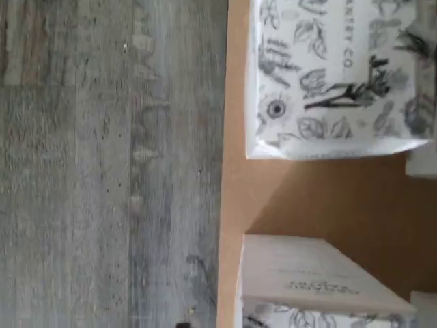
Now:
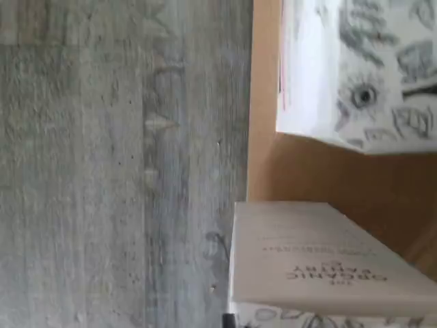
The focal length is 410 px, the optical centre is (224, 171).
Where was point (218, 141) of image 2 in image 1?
[199, 170]
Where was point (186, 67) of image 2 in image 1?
[171, 104]
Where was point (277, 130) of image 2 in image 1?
[246, 157]
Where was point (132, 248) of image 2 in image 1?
[117, 270]
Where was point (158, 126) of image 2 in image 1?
[145, 156]
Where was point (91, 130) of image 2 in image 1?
[83, 160]
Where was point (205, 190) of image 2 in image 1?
[186, 216]
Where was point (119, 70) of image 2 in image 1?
[111, 107]
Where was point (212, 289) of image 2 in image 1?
[191, 311]
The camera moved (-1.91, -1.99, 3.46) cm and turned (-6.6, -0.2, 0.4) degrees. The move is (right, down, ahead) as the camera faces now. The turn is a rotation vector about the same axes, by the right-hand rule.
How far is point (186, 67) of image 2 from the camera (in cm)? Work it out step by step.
Match in image 1: (171, 104)
Lens distortion: small
Without the rotation = (171, 104) rotated by (6.6, 0.2, -0.4) degrees = (170, 55)
Disparity in x = 170 - 186 = -16 px
Pixels from centre = 170 - 224 = -54 px
Depth = (focal length * move right - pixels from centre * move ahead) / disparity = (410 * (-1.91) - (-54) * 3.46) / (-16) = (-783.1 - (-186.84)) / (-16) = -596.26 / (-16) = 37.3 cm
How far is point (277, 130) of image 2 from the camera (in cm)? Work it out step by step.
Match in image 1: (246, 157)
Lens distortion: small
Without the rotation = (246, 157) rotated by (6.6, 0.2, -0.4) degrees = (247, 109)
Disparity in x = 247 - 277 = -30 px
Pixels from centre = 247 - 224 = 23 px
Depth = (focal length * move right - pixels from centre * move ahead) / disparity = (410 * (-1.91) - 23 * 3.46) / (-30) = (-783.1 - 79.58) / (-30) = -862.68 / (-30) = 28.8 cm
